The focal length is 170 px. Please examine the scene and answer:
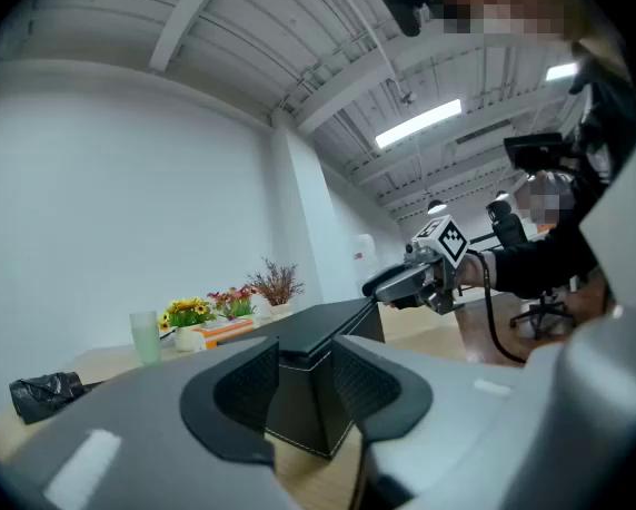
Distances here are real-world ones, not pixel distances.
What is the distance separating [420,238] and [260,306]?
2.864ft

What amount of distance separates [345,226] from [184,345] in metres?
2.445

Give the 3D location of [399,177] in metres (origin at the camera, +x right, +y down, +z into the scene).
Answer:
(2.040, -1.915, 3.785)

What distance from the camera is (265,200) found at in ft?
4.435

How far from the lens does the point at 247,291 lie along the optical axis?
0.580 meters

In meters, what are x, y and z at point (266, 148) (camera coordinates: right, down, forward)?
(-0.516, -1.100, 1.516)

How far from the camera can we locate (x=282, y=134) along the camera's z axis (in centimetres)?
149.1

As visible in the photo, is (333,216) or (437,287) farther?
(333,216)

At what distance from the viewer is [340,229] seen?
2442 millimetres

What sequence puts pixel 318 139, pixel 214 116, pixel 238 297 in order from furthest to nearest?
pixel 318 139 > pixel 214 116 > pixel 238 297

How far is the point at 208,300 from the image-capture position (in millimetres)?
828

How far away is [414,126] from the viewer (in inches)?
62.73

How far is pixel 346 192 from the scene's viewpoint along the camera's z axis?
3001 millimetres

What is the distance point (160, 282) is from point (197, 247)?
0.941 ft

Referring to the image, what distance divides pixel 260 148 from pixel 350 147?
1.790 meters

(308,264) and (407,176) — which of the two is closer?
(308,264)

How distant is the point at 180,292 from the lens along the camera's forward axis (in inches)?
28.39
